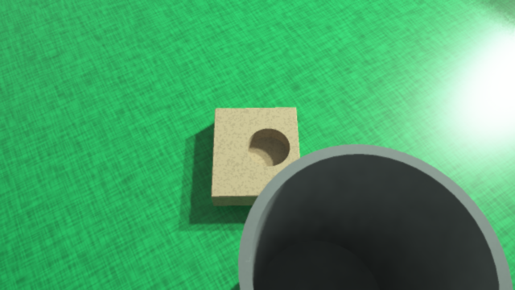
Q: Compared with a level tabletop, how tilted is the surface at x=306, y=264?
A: Roughly 0°.
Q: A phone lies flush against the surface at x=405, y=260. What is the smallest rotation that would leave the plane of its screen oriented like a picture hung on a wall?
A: Roughly 0°.
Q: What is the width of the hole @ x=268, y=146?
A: Roughly 3.0 centimeters.
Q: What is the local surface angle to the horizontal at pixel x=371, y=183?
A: Roughly 90°.
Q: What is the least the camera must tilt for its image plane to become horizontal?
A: Roughly 28°.
